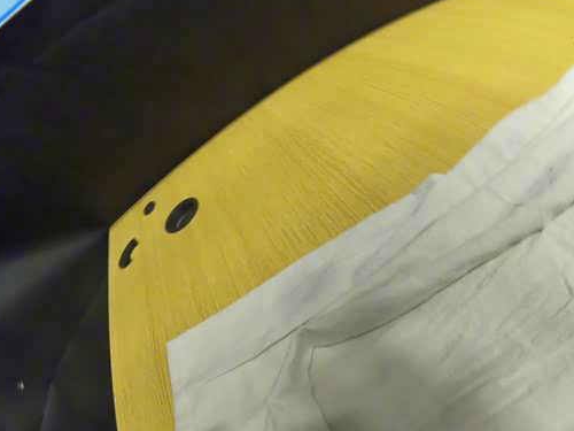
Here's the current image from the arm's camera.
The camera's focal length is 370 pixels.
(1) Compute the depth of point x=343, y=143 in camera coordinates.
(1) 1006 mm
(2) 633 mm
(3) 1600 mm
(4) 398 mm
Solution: 4
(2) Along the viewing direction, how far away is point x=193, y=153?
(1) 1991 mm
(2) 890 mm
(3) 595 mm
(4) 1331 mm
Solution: 3
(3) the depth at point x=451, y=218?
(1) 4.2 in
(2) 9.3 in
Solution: 2
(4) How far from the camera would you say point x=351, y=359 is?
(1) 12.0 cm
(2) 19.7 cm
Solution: 2
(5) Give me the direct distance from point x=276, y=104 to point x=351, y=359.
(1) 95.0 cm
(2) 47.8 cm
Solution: 2
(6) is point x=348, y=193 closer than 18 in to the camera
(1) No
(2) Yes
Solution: 2
